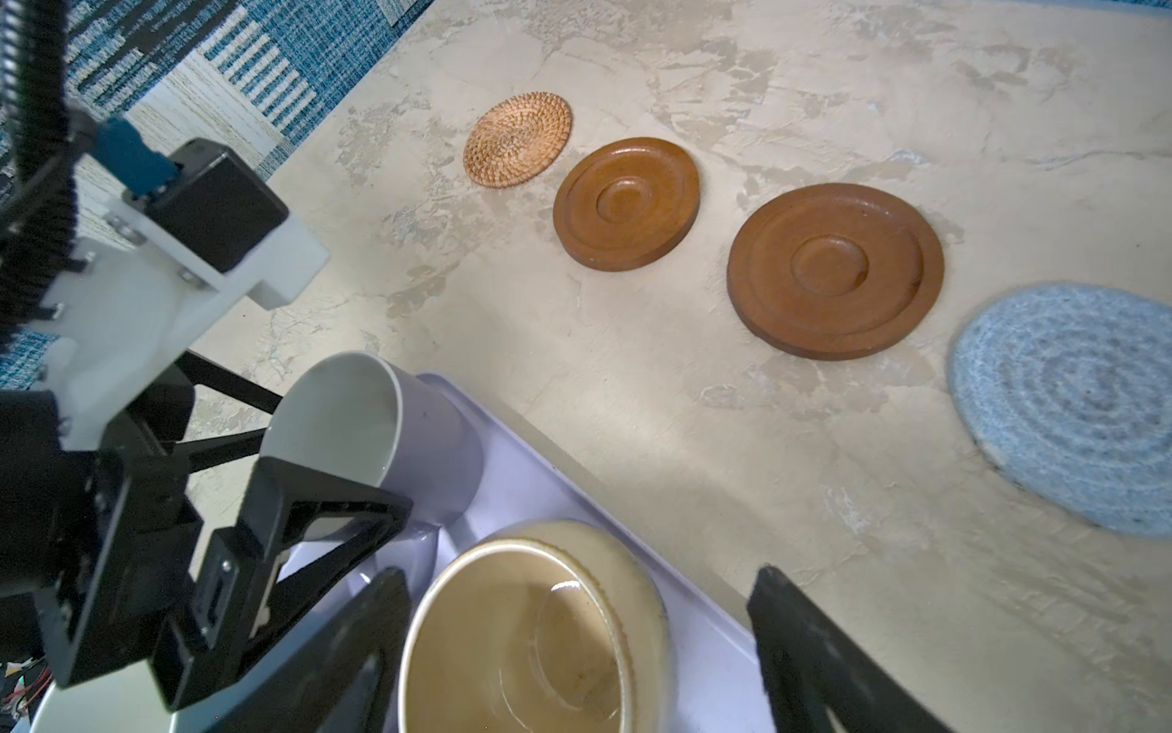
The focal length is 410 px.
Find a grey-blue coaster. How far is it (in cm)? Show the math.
Location: (1059, 368)
Edge pixels: (1060, 284), (1060, 504)
Apparent size = 504 - 284 = 220 px
Actual size ≈ 10.3 cm
Depth = focal length * actual size / apparent size = 410 * 10.3 / 220 = 19.2 cm
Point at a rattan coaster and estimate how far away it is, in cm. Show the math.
Location: (519, 138)
Edge pixels: (469, 176), (566, 102)
Apparent size = sqrt((566 - 469)^2 + (176 - 102)^2) = 122 px
Actual size ≈ 10.9 cm
Depth = focal length * actual size / apparent size = 410 * 10.9 / 122 = 36.6 cm
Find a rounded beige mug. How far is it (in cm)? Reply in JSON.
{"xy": [539, 642], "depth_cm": 21.0}
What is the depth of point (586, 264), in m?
0.303
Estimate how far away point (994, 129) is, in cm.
25.2
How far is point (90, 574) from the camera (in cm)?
11.7
